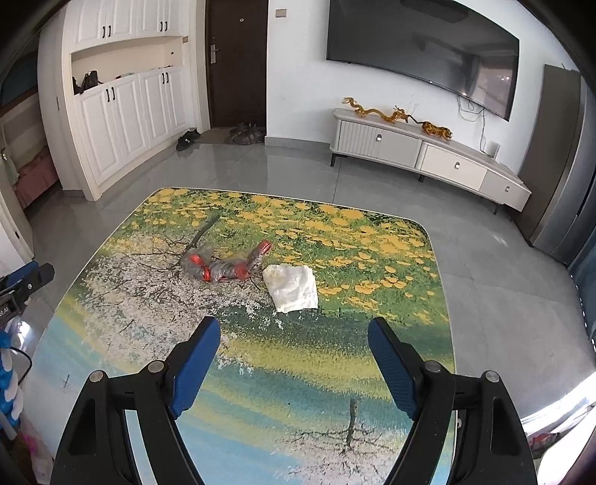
Would a 1 in slot accommodate the crumpled white paper napkin at (292, 288) widthwise? No
Say the depth of the crumpled white paper napkin at (292, 288). Approximately 10.8 in
Need the farther of the counter at (391, 261) and the desk at (112, 321) from the camera. The counter
If you measured straight from the crumpled white paper napkin at (292, 288) to the counter at (391, 261) with a ruler, what would you get? Approximately 6.4 in
